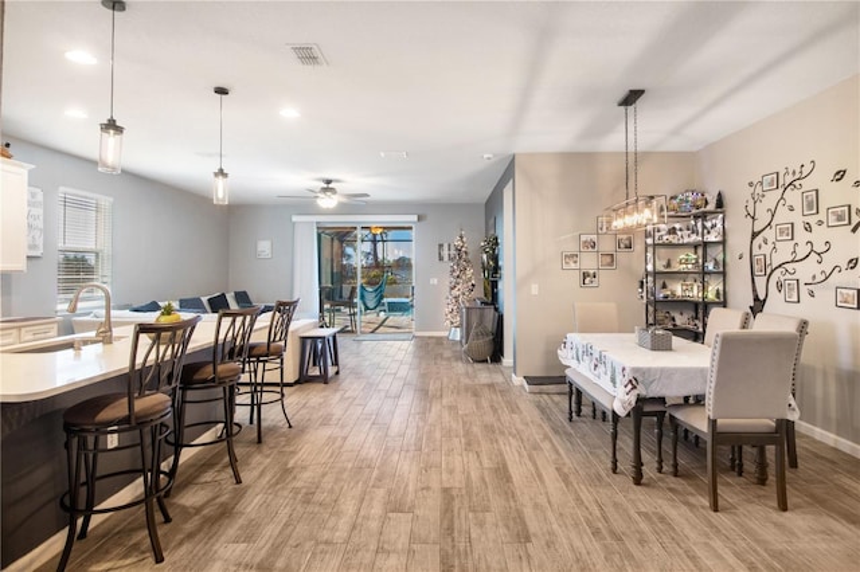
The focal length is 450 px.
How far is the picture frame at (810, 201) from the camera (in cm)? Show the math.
Endpoints: (809, 189), (810, 215)
True size ≈ 21.0 cm
Apparent size = √((810 - 809)² + (215 - 189)²) = 26 px
Distance from the camera = focal length × true size / apparent size = 450 × 21.0 / 26 = 363.5 cm
